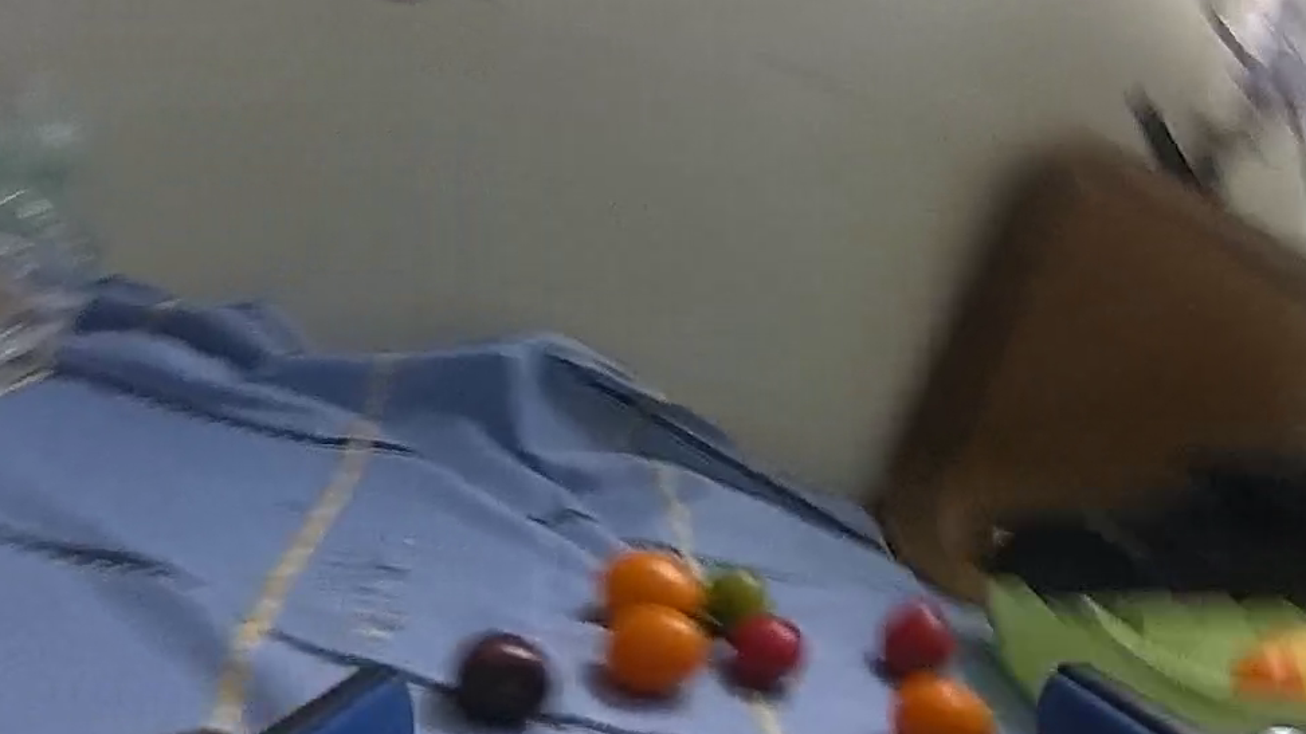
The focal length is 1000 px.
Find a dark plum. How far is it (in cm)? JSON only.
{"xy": [499, 674], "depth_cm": 25.2}
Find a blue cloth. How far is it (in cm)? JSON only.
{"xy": [42, 540], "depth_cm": 24.0}
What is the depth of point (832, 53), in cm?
50.8
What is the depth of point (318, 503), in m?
0.343
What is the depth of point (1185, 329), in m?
0.603
